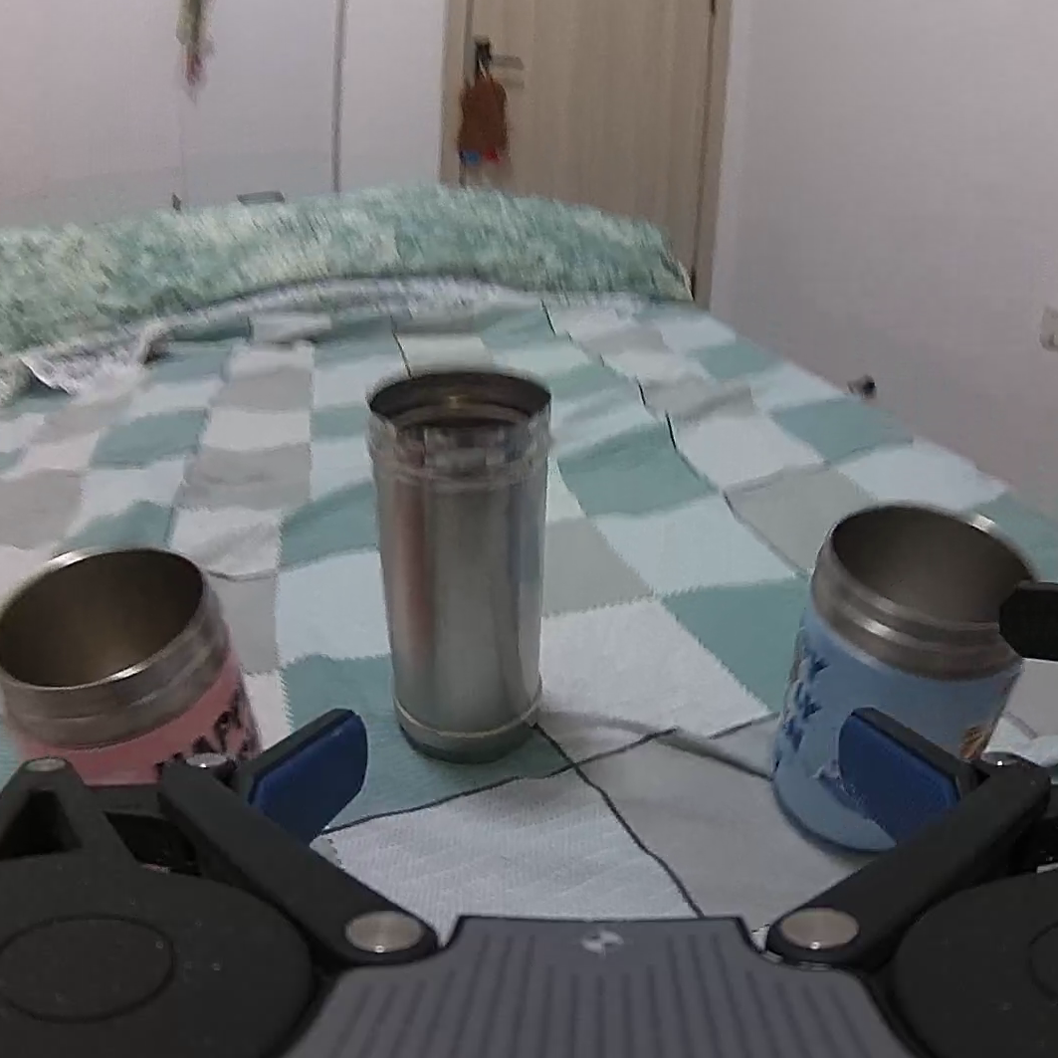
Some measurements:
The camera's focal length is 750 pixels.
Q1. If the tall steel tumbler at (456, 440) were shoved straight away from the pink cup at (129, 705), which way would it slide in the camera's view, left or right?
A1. right

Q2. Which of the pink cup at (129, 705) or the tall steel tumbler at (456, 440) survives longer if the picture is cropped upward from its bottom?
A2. the tall steel tumbler

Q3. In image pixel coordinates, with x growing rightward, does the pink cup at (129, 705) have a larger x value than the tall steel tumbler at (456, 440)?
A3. no

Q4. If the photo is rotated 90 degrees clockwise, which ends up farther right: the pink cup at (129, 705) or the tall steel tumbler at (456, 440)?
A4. the tall steel tumbler

